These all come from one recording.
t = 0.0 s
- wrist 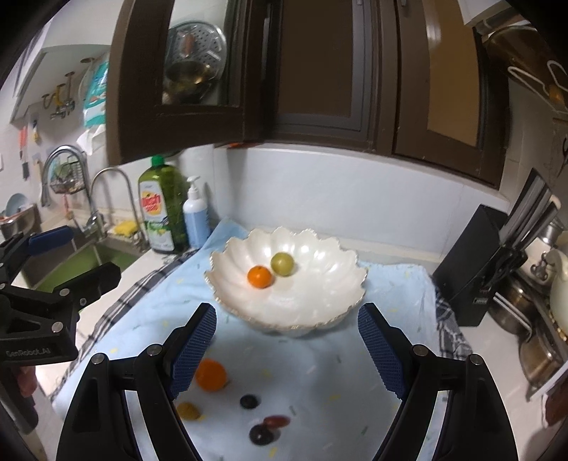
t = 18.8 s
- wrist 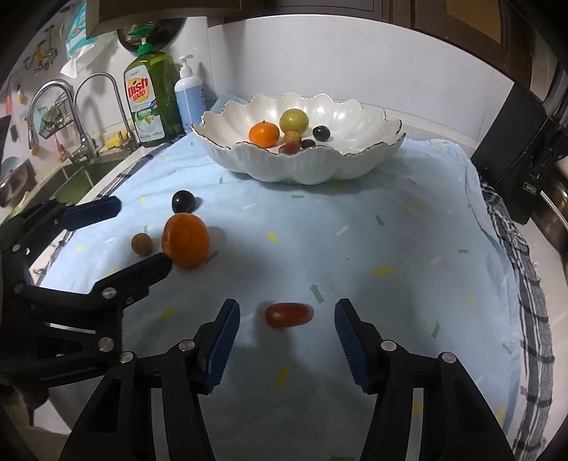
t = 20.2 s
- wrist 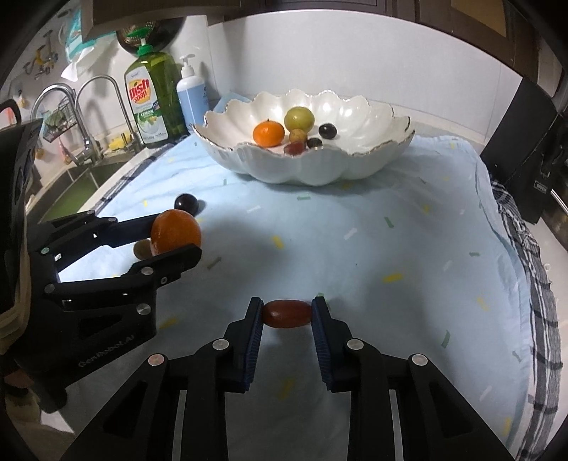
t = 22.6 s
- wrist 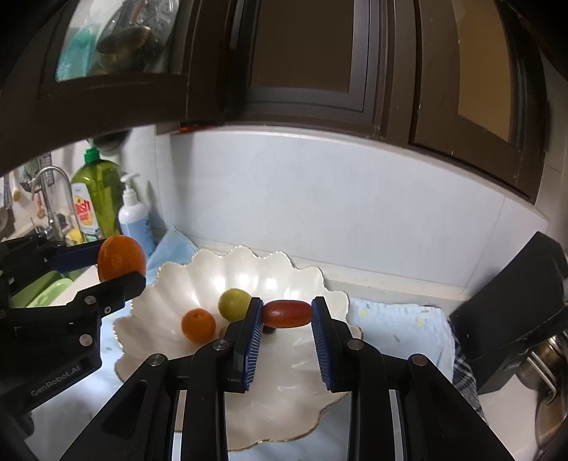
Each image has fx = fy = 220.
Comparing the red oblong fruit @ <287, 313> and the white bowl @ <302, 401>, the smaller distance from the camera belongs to the red oblong fruit.
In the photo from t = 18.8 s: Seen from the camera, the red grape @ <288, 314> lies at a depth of 14 cm.
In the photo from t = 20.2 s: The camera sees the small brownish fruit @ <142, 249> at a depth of 17 cm.
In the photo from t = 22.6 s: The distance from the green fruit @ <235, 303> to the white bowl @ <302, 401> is 15 cm.
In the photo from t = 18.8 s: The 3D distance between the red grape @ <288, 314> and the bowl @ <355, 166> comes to 15 cm.
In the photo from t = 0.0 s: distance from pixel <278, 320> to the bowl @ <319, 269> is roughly 16 cm
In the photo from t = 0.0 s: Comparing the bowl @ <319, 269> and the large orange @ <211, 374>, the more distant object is the bowl.
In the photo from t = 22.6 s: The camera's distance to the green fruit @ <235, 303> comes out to 27 cm.
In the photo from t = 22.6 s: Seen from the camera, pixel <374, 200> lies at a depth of 28 cm.
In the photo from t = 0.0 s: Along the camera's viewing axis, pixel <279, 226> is 52 cm out.
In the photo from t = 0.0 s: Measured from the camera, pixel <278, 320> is 34 cm away.
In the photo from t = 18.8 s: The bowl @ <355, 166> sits 19 cm from the camera.
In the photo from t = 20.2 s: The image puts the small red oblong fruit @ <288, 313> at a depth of 11 cm.
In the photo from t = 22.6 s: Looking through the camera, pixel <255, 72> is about 34 cm away.
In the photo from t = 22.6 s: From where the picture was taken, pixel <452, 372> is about 21 cm away.
